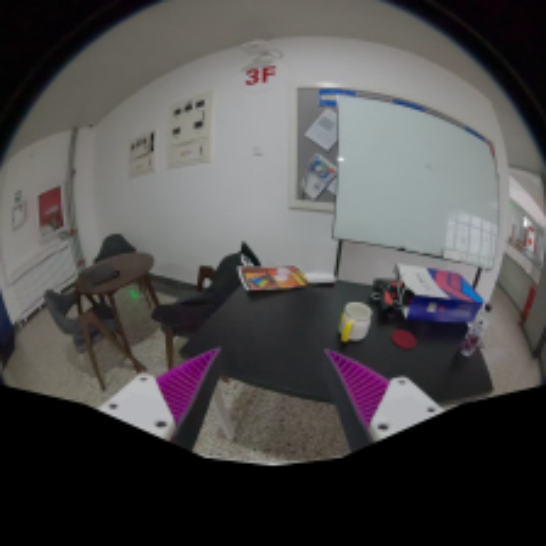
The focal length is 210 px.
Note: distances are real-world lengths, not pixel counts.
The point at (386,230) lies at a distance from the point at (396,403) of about 1155mm.
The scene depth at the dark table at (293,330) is 626mm.
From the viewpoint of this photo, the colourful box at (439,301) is 605mm away.
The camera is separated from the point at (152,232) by 2194mm.
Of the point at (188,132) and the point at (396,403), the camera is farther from the point at (188,132).
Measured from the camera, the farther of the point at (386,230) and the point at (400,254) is the point at (400,254).
